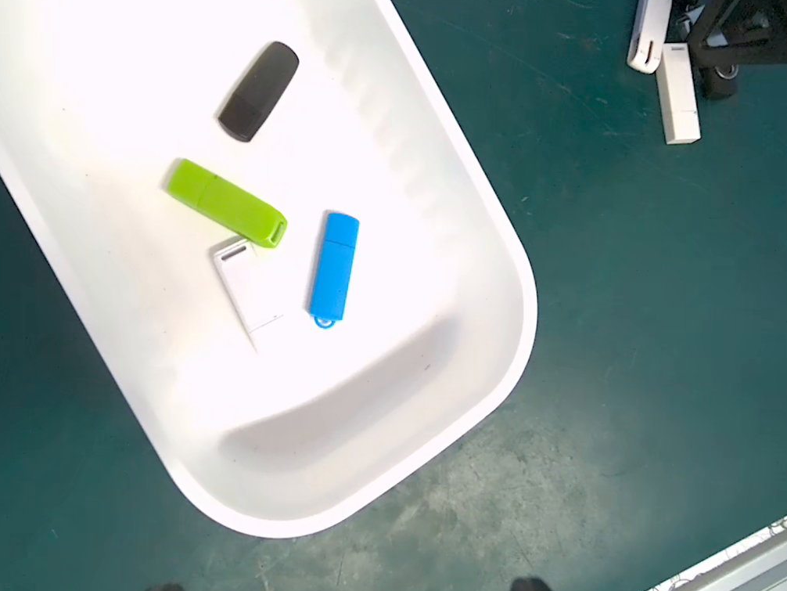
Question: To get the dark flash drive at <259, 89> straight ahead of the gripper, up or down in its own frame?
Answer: up

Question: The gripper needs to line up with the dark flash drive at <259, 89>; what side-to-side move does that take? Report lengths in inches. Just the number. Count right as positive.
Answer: -1.8

